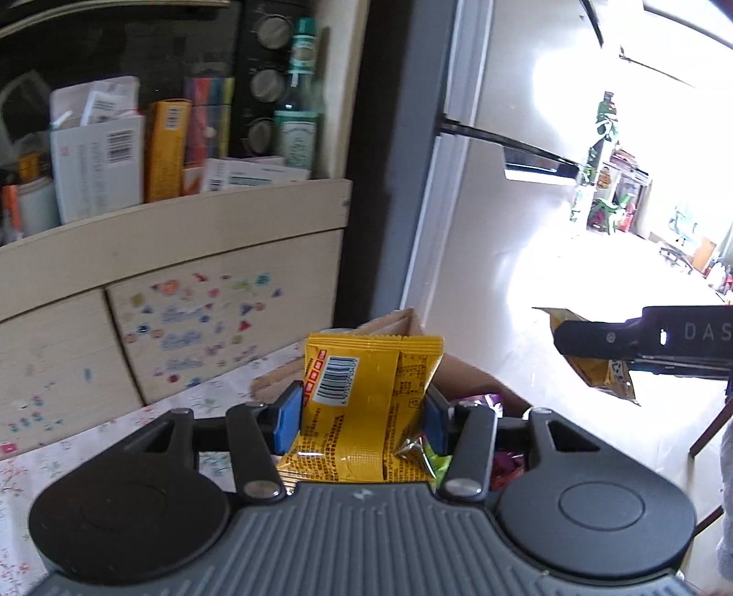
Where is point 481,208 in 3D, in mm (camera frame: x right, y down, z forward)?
(142, -118, 378)

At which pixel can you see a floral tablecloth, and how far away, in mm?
(206, 404), 326 mm

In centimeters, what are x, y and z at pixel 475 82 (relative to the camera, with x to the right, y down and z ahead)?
(11.4, -22.5, 27.4)

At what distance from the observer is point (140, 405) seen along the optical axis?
0.981 ft

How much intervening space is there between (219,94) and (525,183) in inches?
16.23

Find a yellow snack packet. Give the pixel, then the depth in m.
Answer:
(367, 390), 0.133 m

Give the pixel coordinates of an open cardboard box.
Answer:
(403, 328)

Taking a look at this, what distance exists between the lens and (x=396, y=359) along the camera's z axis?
0.447 ft

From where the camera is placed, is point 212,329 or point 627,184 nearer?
point 212,329

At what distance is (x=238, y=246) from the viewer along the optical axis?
0.31m

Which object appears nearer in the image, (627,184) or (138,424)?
(138,424)

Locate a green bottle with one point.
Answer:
(298,106)

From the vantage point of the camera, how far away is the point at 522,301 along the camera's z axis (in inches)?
28.11

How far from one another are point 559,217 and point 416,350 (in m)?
0.70

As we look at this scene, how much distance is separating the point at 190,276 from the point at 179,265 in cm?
1.7

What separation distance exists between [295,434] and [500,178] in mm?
380

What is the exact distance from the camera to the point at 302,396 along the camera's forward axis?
0.430 feet

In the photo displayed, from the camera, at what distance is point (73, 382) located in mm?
232

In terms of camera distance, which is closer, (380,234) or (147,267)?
(147,267)

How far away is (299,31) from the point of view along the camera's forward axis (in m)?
0.27

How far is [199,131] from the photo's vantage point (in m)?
0.29
